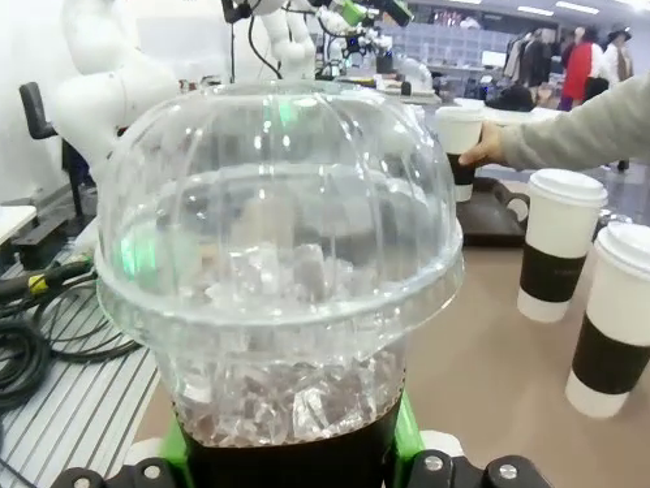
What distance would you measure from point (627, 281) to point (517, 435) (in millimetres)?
156

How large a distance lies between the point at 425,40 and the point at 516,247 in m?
5.985

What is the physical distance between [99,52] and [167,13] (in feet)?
5.612

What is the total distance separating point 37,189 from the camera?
10.199 ft

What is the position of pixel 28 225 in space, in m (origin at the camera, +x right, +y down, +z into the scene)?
(-0.750, -0.051, 1.029)

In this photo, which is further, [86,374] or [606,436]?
[86,374]

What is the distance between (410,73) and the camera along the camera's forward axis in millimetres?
2375

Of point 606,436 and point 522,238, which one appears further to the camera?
point 522,238

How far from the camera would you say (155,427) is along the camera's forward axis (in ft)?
1.184

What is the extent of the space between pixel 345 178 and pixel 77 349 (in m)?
0.726

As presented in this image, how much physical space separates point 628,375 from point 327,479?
34.3 cm

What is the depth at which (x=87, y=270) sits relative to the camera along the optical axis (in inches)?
28.60

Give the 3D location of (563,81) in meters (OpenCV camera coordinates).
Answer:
(3.287, -2.294, 5.721)

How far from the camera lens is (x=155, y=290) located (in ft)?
0.284

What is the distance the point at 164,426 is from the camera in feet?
1.196

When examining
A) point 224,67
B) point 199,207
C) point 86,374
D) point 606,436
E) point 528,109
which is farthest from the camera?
point 224,67

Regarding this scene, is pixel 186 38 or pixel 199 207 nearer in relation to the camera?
pixel 199 207

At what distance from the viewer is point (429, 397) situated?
40.0 centimetres

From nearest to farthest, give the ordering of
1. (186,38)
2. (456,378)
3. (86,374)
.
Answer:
(456,378), (86,374), (186,38)

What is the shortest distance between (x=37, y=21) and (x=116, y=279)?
378.7 cm

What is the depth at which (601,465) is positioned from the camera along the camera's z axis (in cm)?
30.9

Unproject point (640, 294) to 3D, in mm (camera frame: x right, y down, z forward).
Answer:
(235, 36, 296)

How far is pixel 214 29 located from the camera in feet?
7.785
